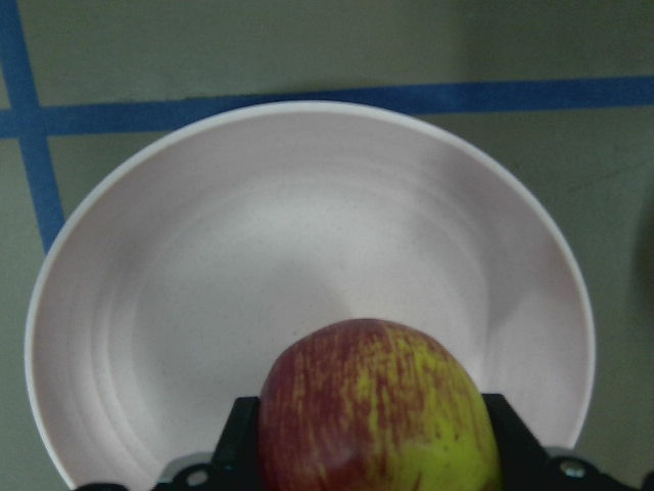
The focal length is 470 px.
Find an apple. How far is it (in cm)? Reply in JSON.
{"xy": [369, 408], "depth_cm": 11.1}
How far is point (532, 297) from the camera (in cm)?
15.5
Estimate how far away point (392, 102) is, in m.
0.148
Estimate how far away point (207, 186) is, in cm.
14.4
